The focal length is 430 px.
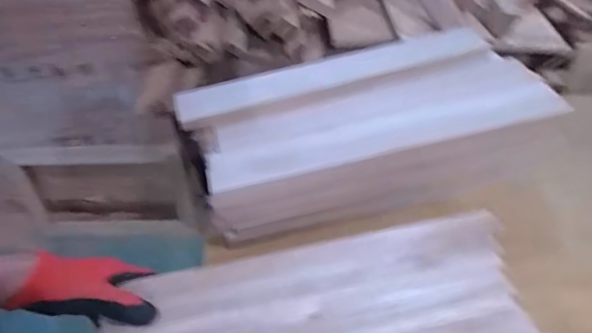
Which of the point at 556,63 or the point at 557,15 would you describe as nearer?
the point at 556,63

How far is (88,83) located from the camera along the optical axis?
1154 mm

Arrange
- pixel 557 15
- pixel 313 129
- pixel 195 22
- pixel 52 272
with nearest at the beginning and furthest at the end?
pixel 52 272 → pixel 313 129 → pixel 195 22 → pixel 557 15

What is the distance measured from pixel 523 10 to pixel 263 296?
1.170 m

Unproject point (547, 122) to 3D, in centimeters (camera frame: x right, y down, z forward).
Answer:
(31.5, -5.6, 56.0)

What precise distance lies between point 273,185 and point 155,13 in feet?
2.339

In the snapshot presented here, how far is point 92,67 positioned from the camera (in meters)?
1.122

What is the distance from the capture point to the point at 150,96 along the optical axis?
1166 mm

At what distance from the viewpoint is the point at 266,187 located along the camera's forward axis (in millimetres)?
501

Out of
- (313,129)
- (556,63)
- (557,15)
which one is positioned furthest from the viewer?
(557,15)

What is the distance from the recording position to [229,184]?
496 mm

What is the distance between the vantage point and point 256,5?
1023mm

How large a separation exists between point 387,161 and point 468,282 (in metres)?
0.158

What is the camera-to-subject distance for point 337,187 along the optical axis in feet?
1.770

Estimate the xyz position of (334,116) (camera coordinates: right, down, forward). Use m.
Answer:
(0.049, -0.064, 0.559)

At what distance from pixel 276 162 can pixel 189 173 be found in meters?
0.981

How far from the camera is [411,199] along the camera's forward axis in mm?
598

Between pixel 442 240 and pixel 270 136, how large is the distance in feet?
0.774

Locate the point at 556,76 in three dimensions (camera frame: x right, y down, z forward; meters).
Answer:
(0.669, -0.234, 1.144)

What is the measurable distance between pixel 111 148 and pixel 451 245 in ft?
3.757

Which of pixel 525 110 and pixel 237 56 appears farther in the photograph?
pixel 237 56

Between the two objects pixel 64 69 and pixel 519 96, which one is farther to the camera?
pixel 64 69

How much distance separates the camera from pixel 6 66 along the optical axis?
3.630 ft
